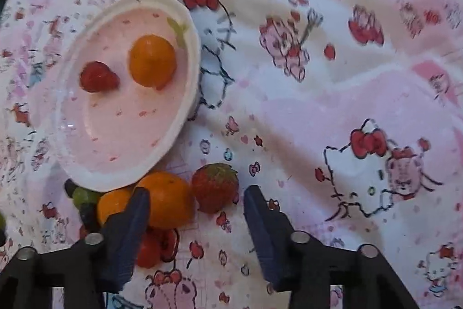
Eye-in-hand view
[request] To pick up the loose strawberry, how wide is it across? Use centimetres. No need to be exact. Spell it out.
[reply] Three centimetres.
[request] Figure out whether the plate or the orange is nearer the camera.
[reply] The orange.
